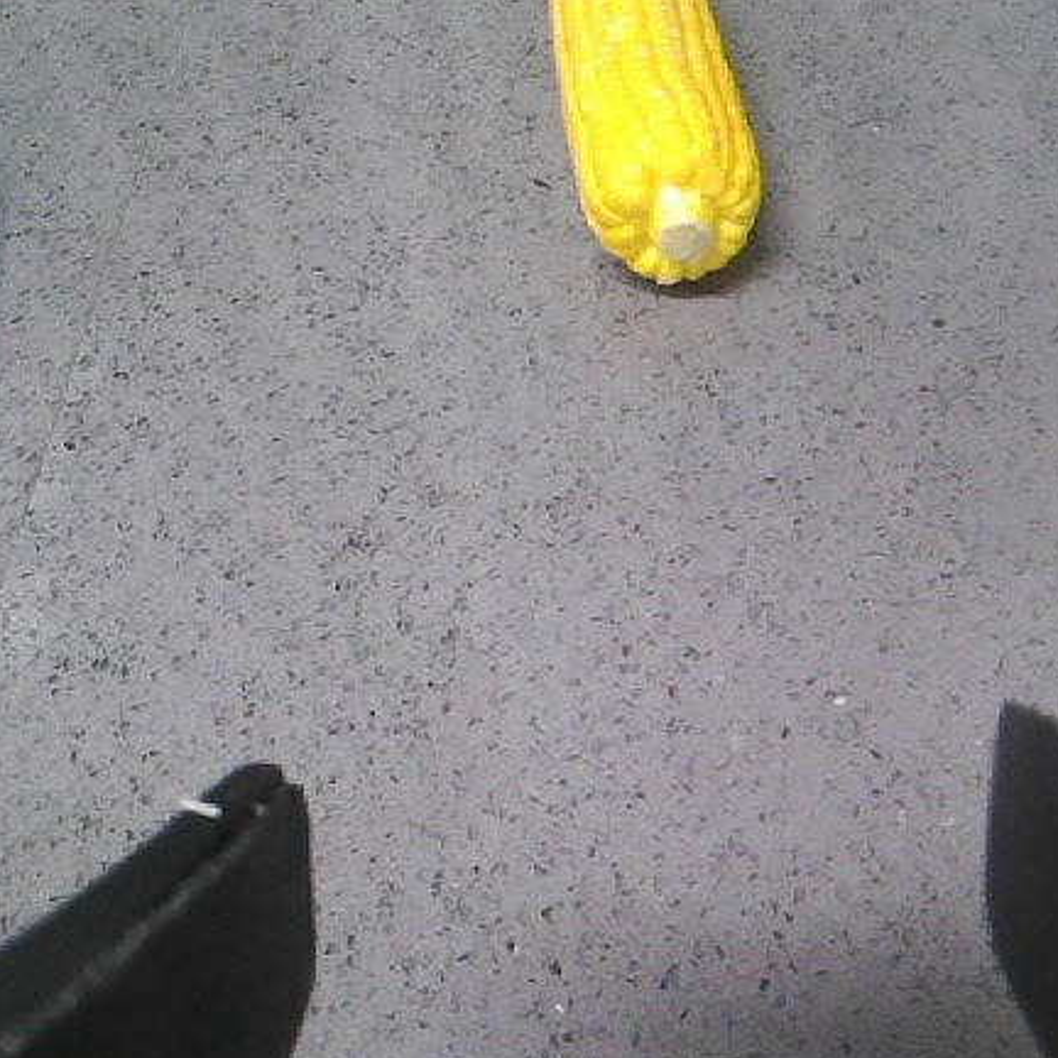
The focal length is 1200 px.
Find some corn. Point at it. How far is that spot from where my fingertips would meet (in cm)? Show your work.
Where the fingertips would meet: pixel (664, 843), depth ≈ 11.7 cm
Corn: pixel (660, 135), depth ≈ 31.7 cm
Forward = object depth - fingertip depth = 31.7 - 11.7 = 20.0 cm
Right of the fingertips ≈ 0.4 cm
Down from the fingertips ≈ -13.1 cm
Total distance = √(forward² + right² + down²) = √(20.0² + 0.4² + (-13.1)²) = 23.9 cm
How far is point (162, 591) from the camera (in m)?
0.292
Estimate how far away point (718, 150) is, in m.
0.319
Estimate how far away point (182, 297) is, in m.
0.344
